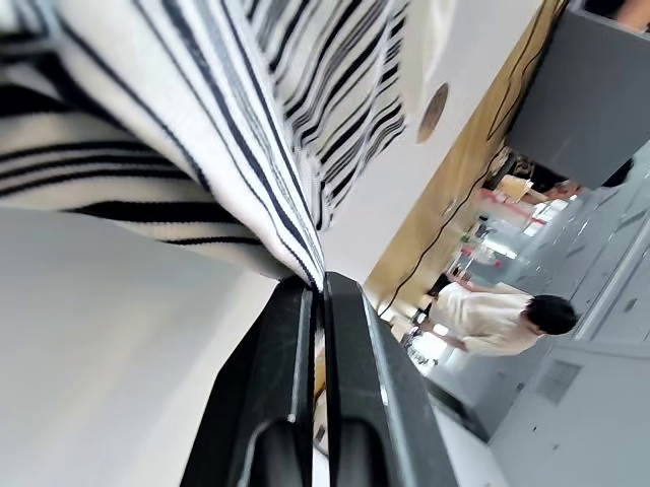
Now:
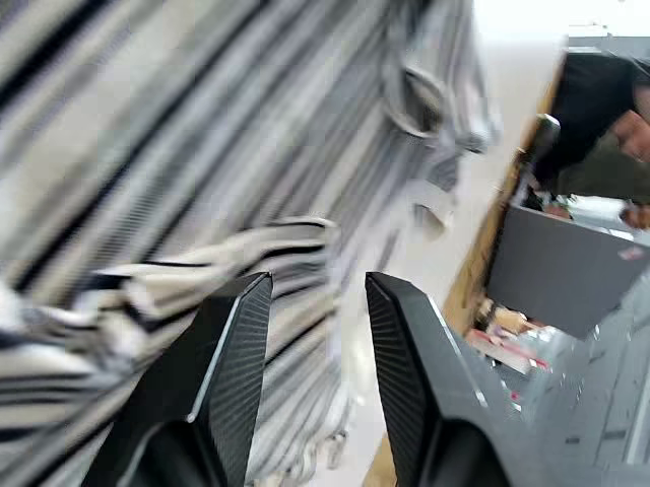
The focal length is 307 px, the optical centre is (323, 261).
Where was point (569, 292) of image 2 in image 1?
[593, 138]
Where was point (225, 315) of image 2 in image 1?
on the gripper
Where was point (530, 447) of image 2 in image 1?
on the gripper
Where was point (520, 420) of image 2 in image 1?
on the gripper
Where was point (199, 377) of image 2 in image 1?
on the gripper
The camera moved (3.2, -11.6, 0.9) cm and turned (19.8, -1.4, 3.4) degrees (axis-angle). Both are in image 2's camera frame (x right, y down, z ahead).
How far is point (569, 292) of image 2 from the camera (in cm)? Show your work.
Match in image 1: (593, 138)
Lens distortion: small
Without the rotation = (593, 138) rotated by (-19.8, 1.4, -3.4) degrees = (580, 234)
Disparity in y = 234 − 292 = -58 px
Pixels from centre = 234 − 261 = -27 px
Depth = (focal length × move down − pixels from centre × move ahead) ÷ disparity = (307 × (-11.6) − (-27) × 0.9) ÷ (-58) = (-3561.2 − (-24.3)) ÷ (-58) = -3536.9 ÷ (-58) = 61.0 cm
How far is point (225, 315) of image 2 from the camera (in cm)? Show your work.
Match in image 1: it moves with the camera, so can't triangulate
Estimated depth ≈ 6.9 cm
